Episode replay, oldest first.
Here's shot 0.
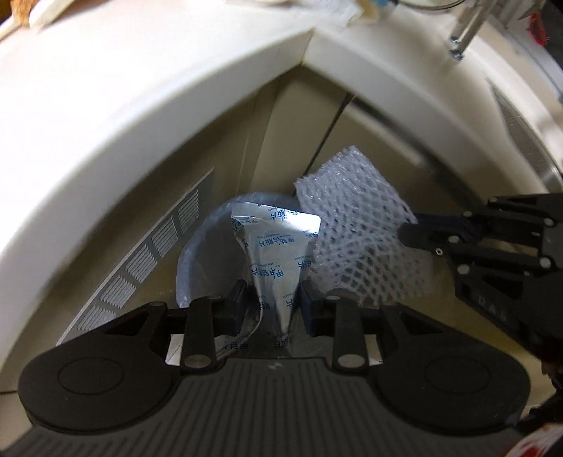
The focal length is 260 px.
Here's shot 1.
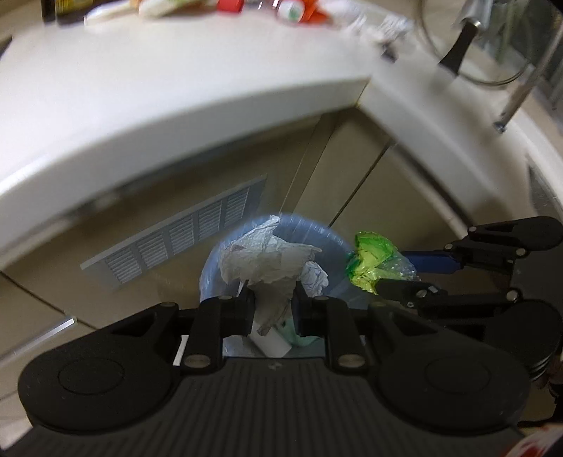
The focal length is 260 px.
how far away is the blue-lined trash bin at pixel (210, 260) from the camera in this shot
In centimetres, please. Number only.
34.4

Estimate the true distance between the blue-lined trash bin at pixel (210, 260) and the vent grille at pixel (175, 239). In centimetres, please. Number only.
7.3

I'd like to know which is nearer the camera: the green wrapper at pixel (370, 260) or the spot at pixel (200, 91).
spot at pixel (200, 91)

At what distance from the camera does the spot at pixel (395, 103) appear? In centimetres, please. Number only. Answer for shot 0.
17.3

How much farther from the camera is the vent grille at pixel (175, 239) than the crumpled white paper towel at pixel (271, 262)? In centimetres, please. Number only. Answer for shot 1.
13.4

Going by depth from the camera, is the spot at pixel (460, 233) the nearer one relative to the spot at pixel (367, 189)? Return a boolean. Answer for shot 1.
true

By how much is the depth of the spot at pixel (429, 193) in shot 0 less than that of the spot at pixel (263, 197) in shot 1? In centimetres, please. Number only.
10.9

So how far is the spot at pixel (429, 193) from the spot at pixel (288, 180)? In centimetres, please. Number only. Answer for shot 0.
18.6

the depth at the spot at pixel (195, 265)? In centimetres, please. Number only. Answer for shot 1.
37.1

